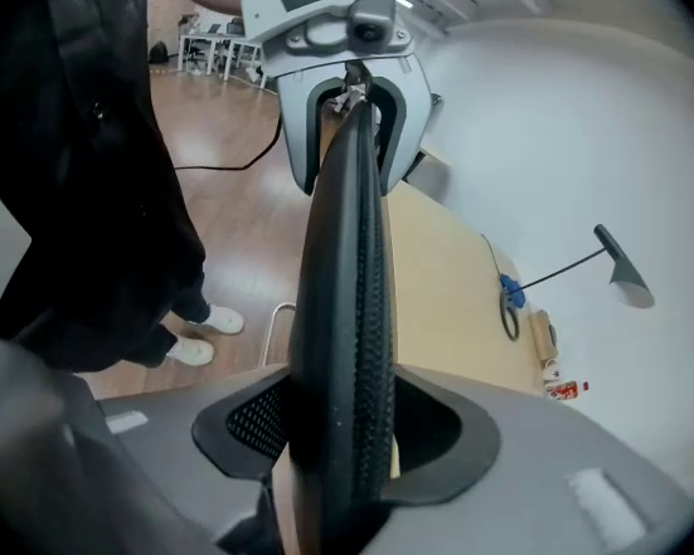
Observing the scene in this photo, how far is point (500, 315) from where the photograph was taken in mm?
565

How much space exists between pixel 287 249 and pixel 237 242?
318mm

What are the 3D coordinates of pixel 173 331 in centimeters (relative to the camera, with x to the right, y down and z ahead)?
(-84.7, 27.1, 71.7)

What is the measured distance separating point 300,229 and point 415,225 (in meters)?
0.95

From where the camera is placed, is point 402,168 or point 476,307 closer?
point 402,168

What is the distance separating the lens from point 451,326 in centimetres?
40.9

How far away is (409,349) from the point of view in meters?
0.33

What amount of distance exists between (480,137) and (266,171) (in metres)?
1.95

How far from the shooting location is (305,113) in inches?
4.17

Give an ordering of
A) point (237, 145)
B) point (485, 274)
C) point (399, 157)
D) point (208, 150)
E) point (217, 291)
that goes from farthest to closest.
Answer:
1. point (237, 145)
2. point (208, 150)
3. point (217, 291)
4. point (485, 274)
5. point (399, 157)

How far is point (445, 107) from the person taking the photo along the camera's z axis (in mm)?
1800

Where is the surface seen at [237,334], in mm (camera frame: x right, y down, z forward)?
(-558, 293, 871)

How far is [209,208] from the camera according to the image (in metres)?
1.02

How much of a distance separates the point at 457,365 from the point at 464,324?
117mm

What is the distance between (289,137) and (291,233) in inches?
47.34

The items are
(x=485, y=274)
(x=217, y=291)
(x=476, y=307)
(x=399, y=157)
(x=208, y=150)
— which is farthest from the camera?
(x=208, y=150)

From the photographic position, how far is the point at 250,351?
2.838 feet

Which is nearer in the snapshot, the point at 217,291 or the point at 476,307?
the point at 476,307

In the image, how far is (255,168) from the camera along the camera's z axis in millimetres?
1332

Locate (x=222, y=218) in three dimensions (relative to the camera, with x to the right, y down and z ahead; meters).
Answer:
(-0.791, -0.374, 1.044)

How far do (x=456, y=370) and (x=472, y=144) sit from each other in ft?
6.65

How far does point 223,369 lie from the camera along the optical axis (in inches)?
30.33

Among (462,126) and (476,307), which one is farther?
(462,126)
